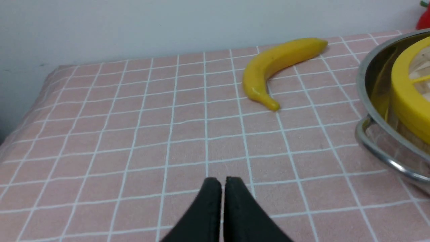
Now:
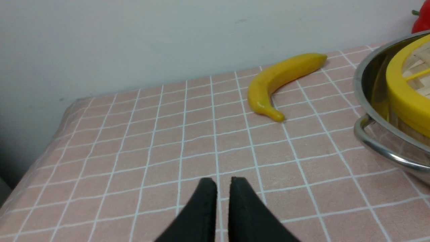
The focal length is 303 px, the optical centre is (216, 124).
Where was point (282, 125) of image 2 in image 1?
[276, 114]
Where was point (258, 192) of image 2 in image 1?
[248, 185]
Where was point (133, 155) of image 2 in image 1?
[118, 135]
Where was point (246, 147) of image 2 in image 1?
[238, 135]
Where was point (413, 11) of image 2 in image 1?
[421, 2]
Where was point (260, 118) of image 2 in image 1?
[253, 104]
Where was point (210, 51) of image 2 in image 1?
[205, 26]
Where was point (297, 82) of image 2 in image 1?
[295, 68]
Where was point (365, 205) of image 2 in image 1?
[356, 205]
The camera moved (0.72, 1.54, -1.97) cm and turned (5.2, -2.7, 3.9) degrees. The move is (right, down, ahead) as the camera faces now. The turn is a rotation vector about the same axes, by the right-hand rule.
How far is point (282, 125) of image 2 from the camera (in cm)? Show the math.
In image 1: (276, 114)
Lens distortion: small
With the camera's turn undone = (276, 114) rotated by (-5.2, 2.7, -3.9) degrees = (291, 137)
Parallax in y = 137 − 125 = 12 px
Pixels from centre = 137 − 124 = 13 px
Depth = (focal length × move down − pixels from centre × move ahead) / parallax = (303 × 1.54 − 13 × (-1.97)) / 12 = (466.62 − (-25.61)) / 12 = 492.23 / 12 = 41.0 cm
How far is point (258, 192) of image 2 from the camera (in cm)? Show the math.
In image 1: (248, 185)
Lens distortion: small
With the camera's turn undone = (248, 185) rotated by (-5.2, 2.7, -3.9) degrees = (269, 212)
Parallax in y = 212 − 192 = 20 px
Pixels from centre = 212 − 124 = 88 px
Depth = (focal length × move down − pixels from centre × move ahead) / parallax = (303 × 1.54 − 88 × (-1.97)) / 20 = (466.62 − (-173.36)) / 20 = 639.98 / 20 = 32.0 cm
